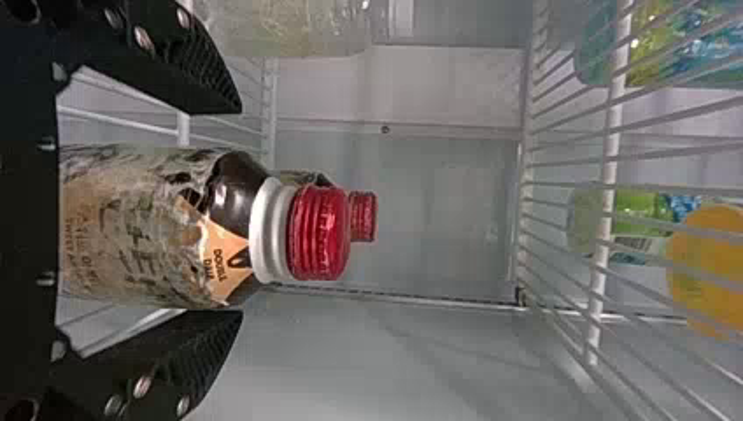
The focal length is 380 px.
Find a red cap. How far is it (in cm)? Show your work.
Pixel: (318, 232)
Endpoints: (318, 188), (318, 279)
Size in pixels = 279 - 188 = 91 px
Real size ≈ 3.5 cm
Depth = focal length · real size / size in pixels = 380 · 3.5 / 91 = 14.6 cm
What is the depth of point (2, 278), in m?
0.071
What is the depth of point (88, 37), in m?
0.106
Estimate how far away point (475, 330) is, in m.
0.333
